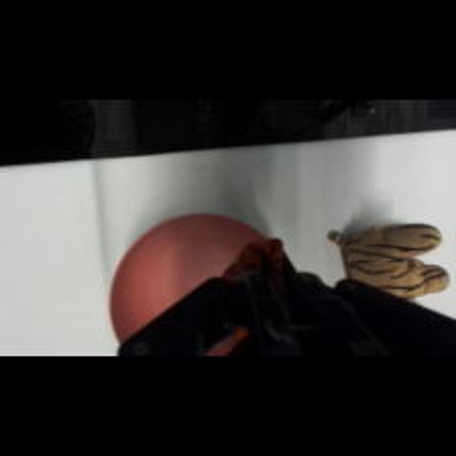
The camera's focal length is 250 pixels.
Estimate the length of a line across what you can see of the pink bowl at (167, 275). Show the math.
True span ~ 14.1 cm
Edge pixels: (110, 303), (233, 220)
Span in the image = sqrt((233 - 110)**2 + (303 - 220)**2) = 148 px
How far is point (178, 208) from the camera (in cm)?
27.8
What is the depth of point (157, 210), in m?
0.277
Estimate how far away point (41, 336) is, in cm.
28.5
